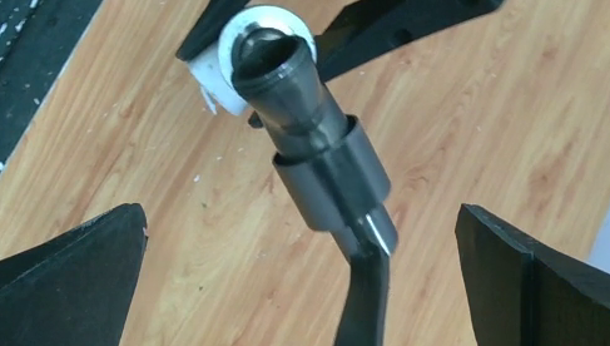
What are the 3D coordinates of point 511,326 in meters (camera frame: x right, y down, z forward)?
(0.041, 0.030, 0.107)

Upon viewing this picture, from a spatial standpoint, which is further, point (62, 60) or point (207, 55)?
point (62, 60)

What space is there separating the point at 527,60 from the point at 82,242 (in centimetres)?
63.7

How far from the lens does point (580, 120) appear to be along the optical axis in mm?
707

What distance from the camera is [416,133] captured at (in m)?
0.58

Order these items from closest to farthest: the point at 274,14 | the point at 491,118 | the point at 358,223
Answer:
the point at 358,223 → the point at 274,14 → the point at 491,118

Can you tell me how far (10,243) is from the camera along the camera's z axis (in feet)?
1.38

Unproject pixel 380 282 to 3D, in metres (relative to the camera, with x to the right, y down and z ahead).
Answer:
(0.023, 0.033, 0.165)

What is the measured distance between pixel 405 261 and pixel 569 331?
20.96 inches

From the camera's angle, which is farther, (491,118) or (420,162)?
(491,118)

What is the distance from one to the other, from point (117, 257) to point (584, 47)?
2.349 ft

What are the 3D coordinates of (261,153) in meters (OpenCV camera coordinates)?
(-0.040, -0.018, 0.504)

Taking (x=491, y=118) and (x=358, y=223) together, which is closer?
(x=358, y=223)

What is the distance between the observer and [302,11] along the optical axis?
499 millimetres

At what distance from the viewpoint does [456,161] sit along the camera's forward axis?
617 mm

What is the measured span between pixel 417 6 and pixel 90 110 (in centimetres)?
31.6

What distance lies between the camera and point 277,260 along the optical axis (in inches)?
20.89

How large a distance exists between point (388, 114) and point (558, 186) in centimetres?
29.8

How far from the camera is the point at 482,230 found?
12.5 centimetres

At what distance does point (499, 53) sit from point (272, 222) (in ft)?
1.10

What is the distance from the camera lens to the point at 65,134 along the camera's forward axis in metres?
0.42

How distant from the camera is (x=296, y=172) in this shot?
0.15m

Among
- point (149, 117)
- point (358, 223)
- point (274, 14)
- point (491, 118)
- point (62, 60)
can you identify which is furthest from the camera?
point (491, 118)
